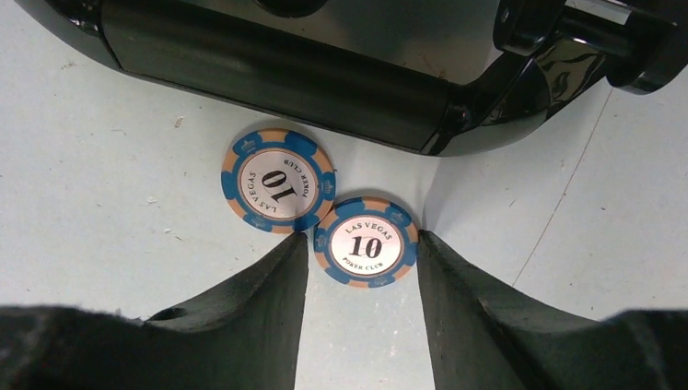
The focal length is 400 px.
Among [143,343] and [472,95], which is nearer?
[143,343]

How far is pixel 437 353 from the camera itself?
0.355ft

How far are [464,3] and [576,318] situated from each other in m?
0.09

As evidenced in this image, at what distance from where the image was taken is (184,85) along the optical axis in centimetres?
11.2

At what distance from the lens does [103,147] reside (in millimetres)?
139

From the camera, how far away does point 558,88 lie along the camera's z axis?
8.6 cm

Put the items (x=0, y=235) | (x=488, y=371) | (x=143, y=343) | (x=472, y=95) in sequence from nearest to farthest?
1. (x=143, y=343)
2. (x=488, y=371)
3. (x=472, y=95)
4. (x=0, y=235)

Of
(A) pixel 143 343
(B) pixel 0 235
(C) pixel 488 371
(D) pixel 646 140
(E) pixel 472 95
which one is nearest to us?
(A) pixel 143 343

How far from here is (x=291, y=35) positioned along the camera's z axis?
0.10 m

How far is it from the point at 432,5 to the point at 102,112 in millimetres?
110

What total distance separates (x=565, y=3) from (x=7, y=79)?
15.9 centimetres

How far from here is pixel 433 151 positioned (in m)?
0.12

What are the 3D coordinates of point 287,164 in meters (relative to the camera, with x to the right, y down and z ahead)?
(-0.019, -0.010, 0.137)

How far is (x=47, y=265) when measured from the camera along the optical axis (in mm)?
165

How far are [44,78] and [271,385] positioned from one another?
11.9cm

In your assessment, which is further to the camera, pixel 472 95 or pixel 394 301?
pixel 394 301

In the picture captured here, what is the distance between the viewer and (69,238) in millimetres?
158

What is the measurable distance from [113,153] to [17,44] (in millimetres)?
40

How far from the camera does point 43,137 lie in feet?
0.46

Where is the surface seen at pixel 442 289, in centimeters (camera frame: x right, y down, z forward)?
(2.5, 2.4, 10.0)

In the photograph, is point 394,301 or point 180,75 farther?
point 394,301

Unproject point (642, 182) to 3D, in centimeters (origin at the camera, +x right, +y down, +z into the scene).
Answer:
(10.5, -0.5, 13.3)

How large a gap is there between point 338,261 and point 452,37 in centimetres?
9.0
